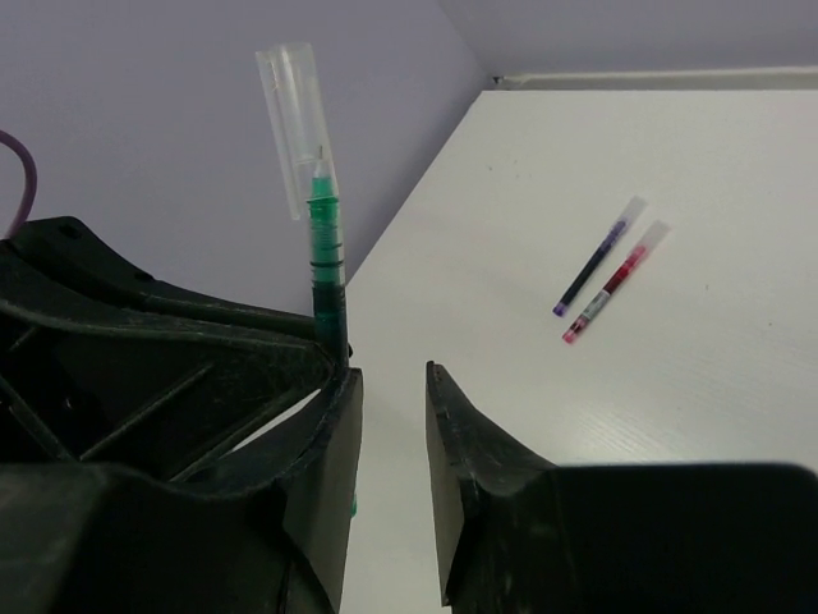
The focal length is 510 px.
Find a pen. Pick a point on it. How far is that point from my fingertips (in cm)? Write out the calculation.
Where the fingertips would meet: pixel (393, 376), depth: about 14.9 cm
Pen: pixel (660, 229), depth: about 46.3 cm
Ahead = object depth - fingertip depth = 46.3 - 14.9 = 31.4 cm
Right of the fingertips: about 23.5 cm
Down from the fingertips: about -9.4 cm
Straight-line distance = sqrt(ahead^2 + right^2 + down^2) = sqrt(31.4^2 + 23.5^2 + (-9.4)^2) = 40.3 cm
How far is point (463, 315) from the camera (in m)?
0.568
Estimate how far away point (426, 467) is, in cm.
50.1
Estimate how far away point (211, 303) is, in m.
0.167
